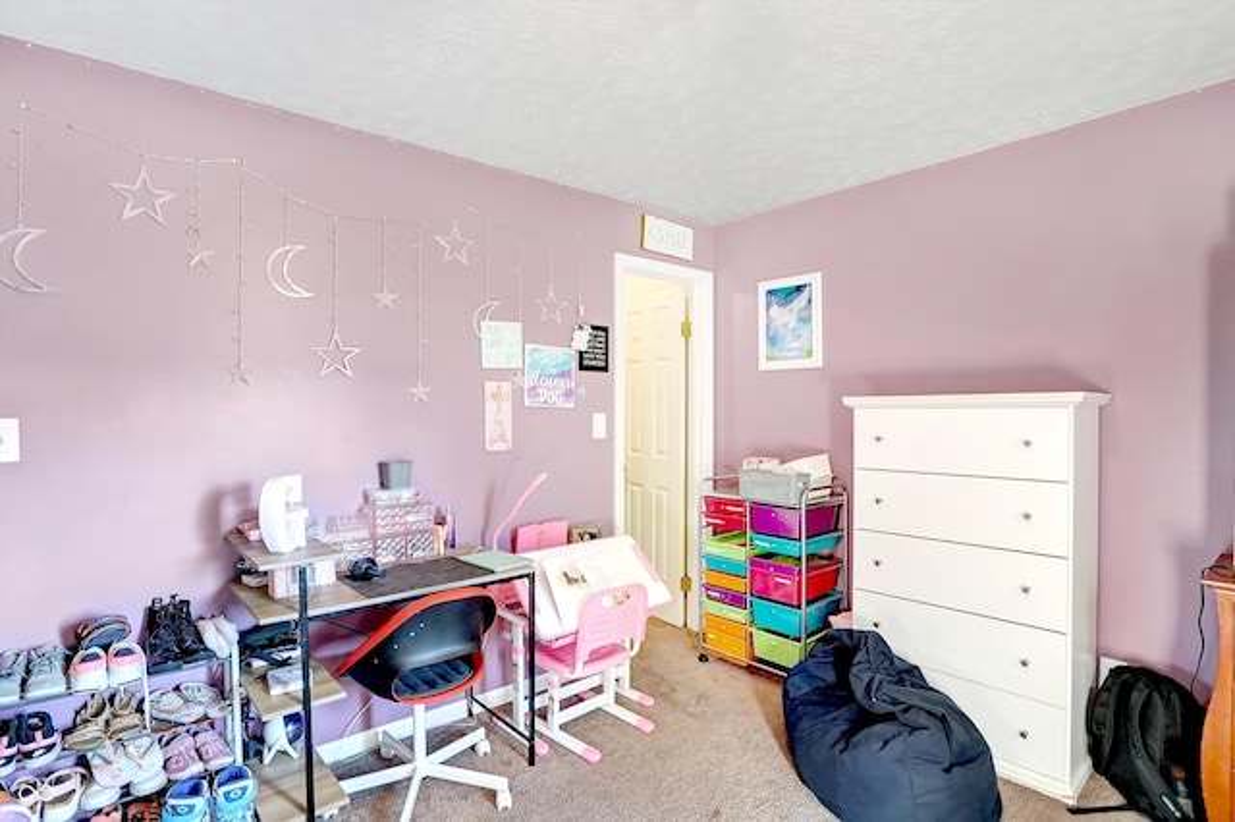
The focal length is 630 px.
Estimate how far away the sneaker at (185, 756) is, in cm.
184.3
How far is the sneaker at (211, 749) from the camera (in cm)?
191.4
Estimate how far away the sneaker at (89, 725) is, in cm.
179.0
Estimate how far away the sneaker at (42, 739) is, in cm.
168.8
